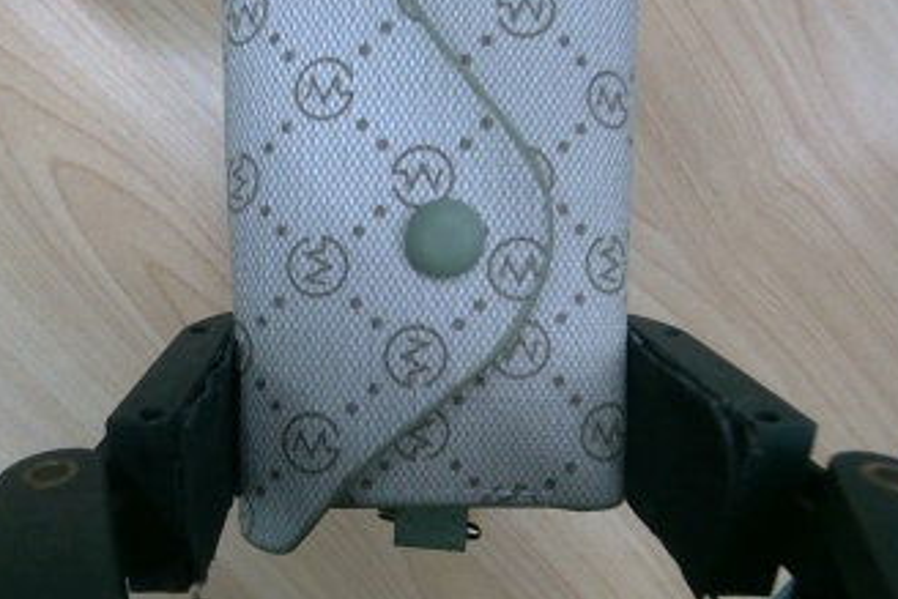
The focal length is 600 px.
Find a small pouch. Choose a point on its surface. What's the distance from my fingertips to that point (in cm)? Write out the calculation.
Where the fingertips would meet: at (421, 348), depth ≈ 11.2 cm
Small pouch: at (431, 244), depth ≈ 7.9 cm
Forward = object depth − fingertip depth = 7.9 − 11.2 = -3.3 cm
Right of the fingertips ≈ -0.1 cm
Down from the fingertips ≈ -1.6 cm
Straight-line distance = √(forward² + right² + down²) = √((-3.3)² + (-0.1)² + (-1.6)²) = 3.7 cm
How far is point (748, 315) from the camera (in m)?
0.208
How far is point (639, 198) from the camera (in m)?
0.200
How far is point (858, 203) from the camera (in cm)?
21.4
